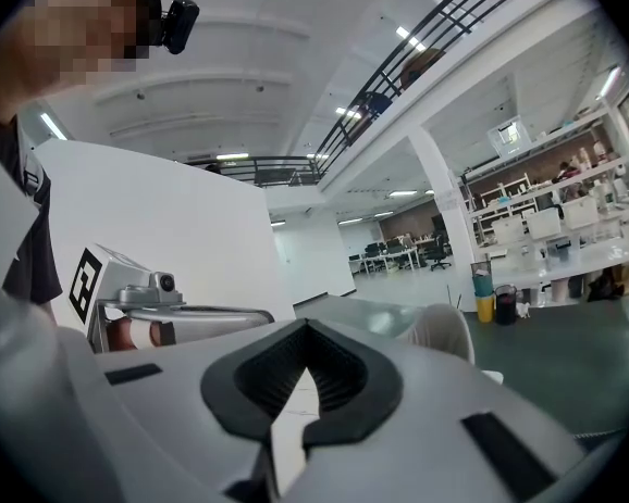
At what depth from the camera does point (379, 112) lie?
2177mm

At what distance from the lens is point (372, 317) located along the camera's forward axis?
8.527 feet

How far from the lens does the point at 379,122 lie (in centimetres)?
183.3

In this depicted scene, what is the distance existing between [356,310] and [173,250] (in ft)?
9.995

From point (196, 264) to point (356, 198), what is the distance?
3.977 m

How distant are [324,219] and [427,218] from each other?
158.51 inches

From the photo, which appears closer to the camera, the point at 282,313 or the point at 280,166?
the point at 282,313

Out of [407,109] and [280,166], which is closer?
[407,109]

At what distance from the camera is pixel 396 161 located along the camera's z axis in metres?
2.564

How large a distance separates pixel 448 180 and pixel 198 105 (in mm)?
6071

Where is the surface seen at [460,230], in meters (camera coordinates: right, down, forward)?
(1.610, -0.207, 1.457)

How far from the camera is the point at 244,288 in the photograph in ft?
4.326

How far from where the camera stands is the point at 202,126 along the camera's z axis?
381.1cm

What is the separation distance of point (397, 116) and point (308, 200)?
7.818ft

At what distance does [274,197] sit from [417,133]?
2.759m

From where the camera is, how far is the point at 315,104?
3245mm

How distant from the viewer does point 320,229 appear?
4.989 metres

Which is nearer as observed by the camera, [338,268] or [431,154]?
[431,154]

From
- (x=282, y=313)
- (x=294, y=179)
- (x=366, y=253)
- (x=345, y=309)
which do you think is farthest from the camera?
(x=366, y=253)

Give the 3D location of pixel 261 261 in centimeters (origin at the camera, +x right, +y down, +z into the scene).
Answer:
(-48.2, 9.2, 146.3)

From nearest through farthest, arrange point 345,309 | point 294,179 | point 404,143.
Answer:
point 404,143
point 345,309
point 294,179

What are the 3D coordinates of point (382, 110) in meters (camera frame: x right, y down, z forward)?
(1.167, -2.373, 2.116)

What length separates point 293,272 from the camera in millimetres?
4495
